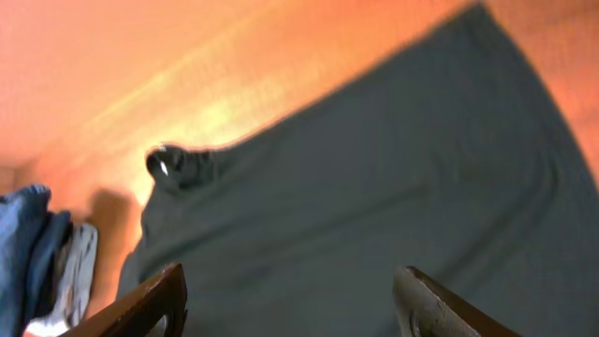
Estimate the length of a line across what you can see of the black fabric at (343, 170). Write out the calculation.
Real size ≈ 56.2 cm
Opposite edges: (151, 170), (587, 170)
Apparent size = 587 − 151 = 436 px
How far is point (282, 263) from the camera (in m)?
0.379
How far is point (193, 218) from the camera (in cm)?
47.2
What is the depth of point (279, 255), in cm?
38.3
